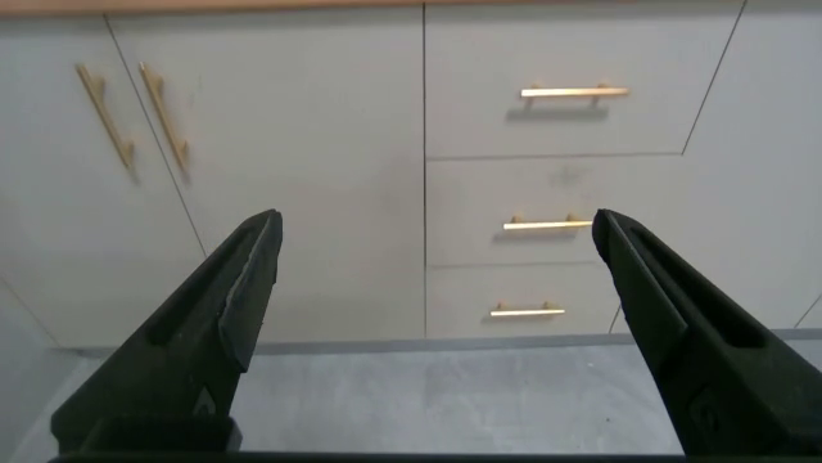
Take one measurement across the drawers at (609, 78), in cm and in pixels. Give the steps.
True span ≈ 37.7 cm
Opposite edges: (428, 82), (711, 77)
Apparent span = √((711 − 428)² + (82 − 77)²) = 283 px
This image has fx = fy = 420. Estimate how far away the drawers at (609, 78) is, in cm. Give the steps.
Distance from the camera = focal length × true span ÷ apparent span = 420 × 37.7 ÷ 283 = 56.0 cm
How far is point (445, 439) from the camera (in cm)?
80.5
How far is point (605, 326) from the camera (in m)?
0.863
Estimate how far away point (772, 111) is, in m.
0.589
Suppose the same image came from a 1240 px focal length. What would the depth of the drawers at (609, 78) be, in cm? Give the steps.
Distance from the camera = focal length × true span ÷ apparent span = 1240 × 37.7 ÷ 283 = 165.2 cm
